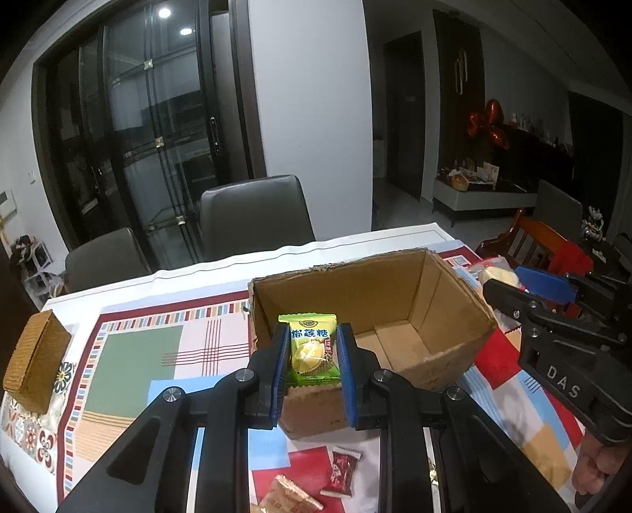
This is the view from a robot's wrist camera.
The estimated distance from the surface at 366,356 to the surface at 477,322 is 20 centimetres.
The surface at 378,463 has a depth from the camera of 21 centimetres.
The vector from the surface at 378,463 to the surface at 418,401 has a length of 24 centimetres.
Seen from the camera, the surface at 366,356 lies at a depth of 9 centimetres.
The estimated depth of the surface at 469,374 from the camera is 29 centimetres.
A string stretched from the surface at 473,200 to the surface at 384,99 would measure 197 centimetres.
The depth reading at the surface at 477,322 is 22 centimetres.
